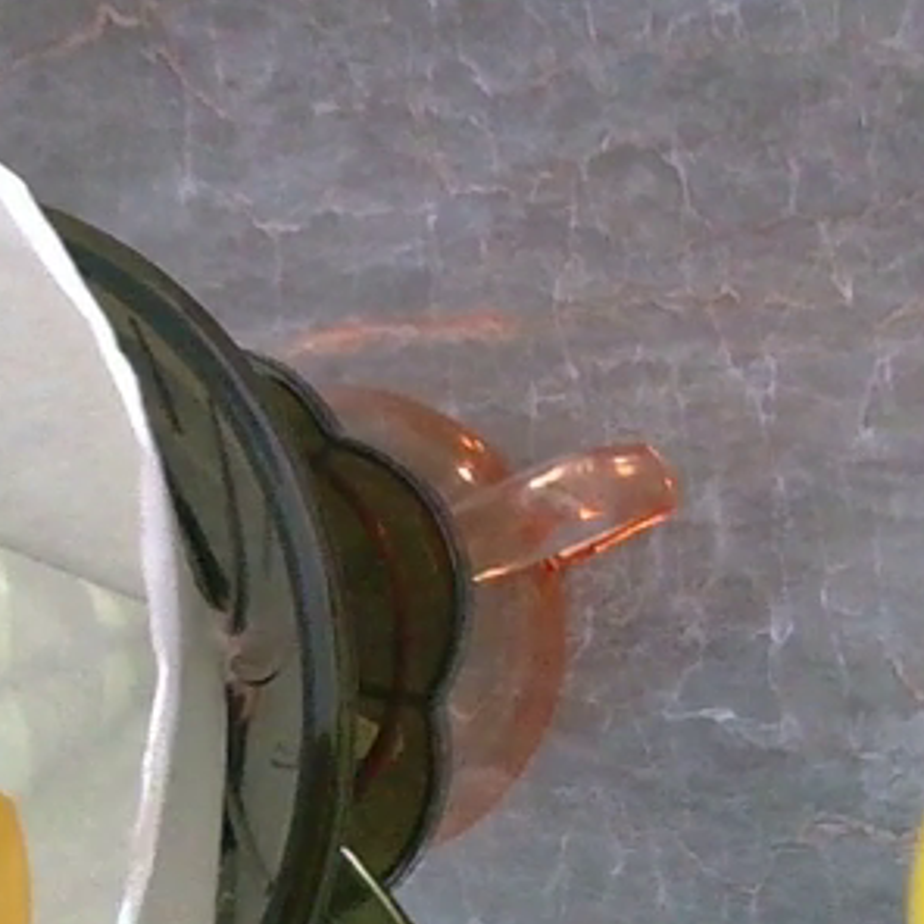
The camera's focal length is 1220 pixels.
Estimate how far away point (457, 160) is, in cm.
28.9
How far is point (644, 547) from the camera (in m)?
0.268
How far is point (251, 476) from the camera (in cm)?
12.2
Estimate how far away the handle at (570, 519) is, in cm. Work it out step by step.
True size ≈ 2.2 cm
Endpoints: (552, 463), (584, 558)
Size in the image = √((584 − 552)² + (558 − 463)²) = 100 px
Depth = focal length × true size / size in the image = 1220 × 2.2 / 100 = 26.8 cm
